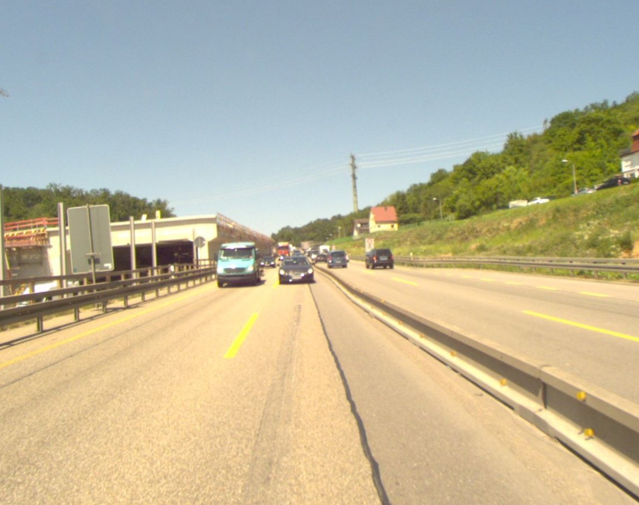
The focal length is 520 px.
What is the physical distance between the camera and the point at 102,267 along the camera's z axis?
50.5ft

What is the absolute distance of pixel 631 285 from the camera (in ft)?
65.7

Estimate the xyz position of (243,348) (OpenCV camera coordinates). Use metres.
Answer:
(-1.39, 1.70, 9.14)

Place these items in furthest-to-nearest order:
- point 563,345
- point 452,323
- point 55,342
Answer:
1. point 452,323
2. point 55,342
3. point 563,345

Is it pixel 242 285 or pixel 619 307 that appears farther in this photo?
pixel 242 285

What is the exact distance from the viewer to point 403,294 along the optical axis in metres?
19.3

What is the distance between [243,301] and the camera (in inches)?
738

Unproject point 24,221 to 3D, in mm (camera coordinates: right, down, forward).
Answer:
(-33984, -3504, 57631)

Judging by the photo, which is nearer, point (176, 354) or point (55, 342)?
point (176, 354)

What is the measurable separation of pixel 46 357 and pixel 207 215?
49772mm

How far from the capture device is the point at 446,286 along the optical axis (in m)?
22.9

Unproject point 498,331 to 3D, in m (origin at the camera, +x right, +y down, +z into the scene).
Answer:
(3.43, 1.55, 10.33)

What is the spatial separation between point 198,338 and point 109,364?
254cm

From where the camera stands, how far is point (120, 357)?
8.64 metres

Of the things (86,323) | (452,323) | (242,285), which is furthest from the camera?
(242,285)

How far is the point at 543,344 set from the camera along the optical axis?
29.3 ft

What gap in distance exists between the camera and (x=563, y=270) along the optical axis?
3008 cm

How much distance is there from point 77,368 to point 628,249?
2891cm

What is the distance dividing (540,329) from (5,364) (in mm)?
9869

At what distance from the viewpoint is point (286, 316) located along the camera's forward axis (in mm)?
13386

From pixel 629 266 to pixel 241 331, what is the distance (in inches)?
846

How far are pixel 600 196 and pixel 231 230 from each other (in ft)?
144

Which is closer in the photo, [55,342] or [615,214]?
[55,342]
